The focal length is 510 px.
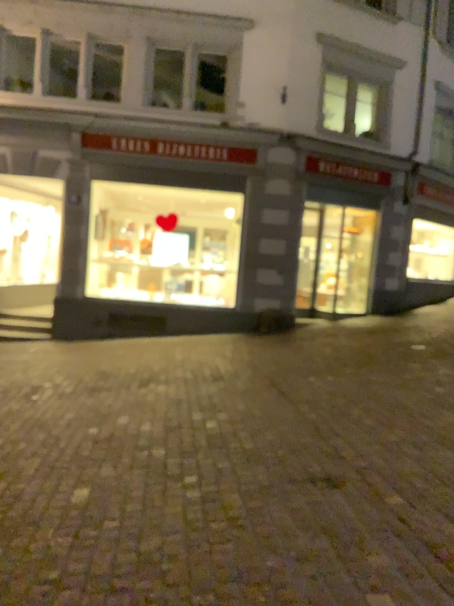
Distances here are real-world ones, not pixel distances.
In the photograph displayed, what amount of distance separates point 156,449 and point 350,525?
1.57 meters

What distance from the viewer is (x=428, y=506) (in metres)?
2.61

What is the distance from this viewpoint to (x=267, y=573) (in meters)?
2.08

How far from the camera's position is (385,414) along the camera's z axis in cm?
417

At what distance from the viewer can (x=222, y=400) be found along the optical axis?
482 cm

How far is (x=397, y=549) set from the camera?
87.5 inches

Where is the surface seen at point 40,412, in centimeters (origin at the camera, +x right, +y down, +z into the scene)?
(-170, 106, 466)

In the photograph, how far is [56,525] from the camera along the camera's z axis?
2543mm

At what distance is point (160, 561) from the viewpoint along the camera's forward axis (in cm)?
220

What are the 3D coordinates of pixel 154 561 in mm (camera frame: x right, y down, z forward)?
(-313, 1145, 2201)

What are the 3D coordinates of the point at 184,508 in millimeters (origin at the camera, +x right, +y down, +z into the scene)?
(-219, 1115, 2668)

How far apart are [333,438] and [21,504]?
2093 mm

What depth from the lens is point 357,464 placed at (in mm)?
3193

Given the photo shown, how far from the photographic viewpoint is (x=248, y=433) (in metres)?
3.83

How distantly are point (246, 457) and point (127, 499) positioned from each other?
0.87m
